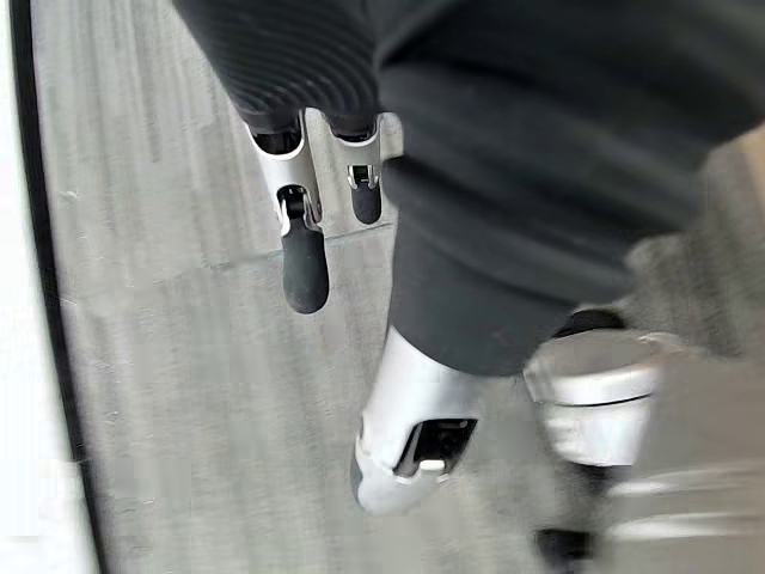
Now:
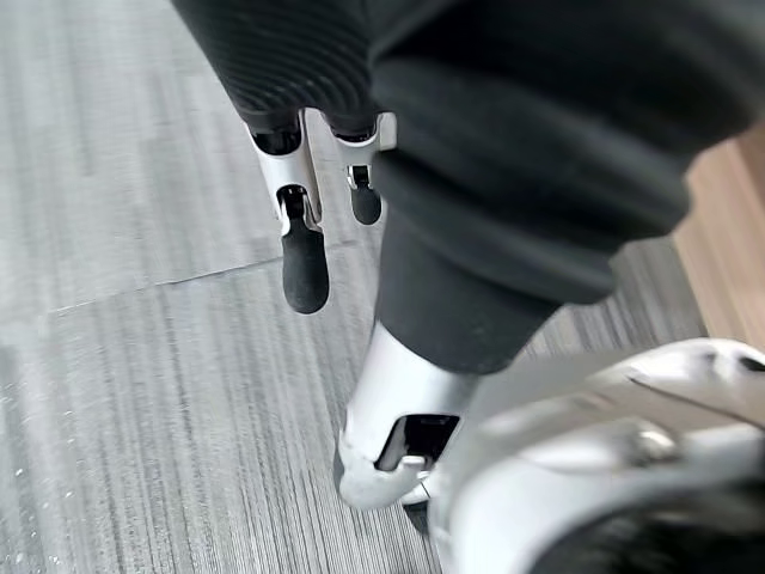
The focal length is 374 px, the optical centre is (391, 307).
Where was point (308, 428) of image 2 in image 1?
[341, 409]
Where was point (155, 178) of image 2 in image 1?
[211, 164]
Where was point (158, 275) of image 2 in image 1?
[213, 257]
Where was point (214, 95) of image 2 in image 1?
hidden
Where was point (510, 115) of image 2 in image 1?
on the gripper
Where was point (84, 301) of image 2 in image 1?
[155, 279]
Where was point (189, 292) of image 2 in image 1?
[238, 273]
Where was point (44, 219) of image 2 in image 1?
[123, 204]
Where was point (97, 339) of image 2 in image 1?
[166, 313]
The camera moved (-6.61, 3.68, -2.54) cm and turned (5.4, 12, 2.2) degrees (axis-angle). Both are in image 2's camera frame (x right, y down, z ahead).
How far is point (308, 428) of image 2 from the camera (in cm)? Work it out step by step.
Match in image 1: (341, 409)
Lens distortion: small
Corrected for the turn = (341, 409) rotated by (-5.4, -12, -2.2) degrees = (260, 458)
Shift in x = 260 - 308 = -48 px
Pixels from centre = 260 - 391 = -131 px
Depth = (focal length * move right - pixels from centre * move ahead) / shift = (374 * (-6.61) - (-131) * (-2.54)) / (-48) = (-2472.14 - 332.74) / (-48) = -2804.88 / (-48) = 58.4 cm
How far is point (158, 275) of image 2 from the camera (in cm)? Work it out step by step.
Match in image 1: (213, 257)
Lens distortion: small
Corrected for the turn = (213, 257) rotated by (-5.4, -12, -2.2) degrees = (105, 298)
Shift in x = 105 - 158 = -53 px
Pixels from centre = 105 - 391 = -286 px
Depth = (focal length * move right - pixels from centre * move ahead) / shift = (374 * (-6.61) - (-286) * (-2.54)) / (-53) = (-2472.14 - 726.44) / (-53) = -3198.58 / (-53) = 60.4 cm
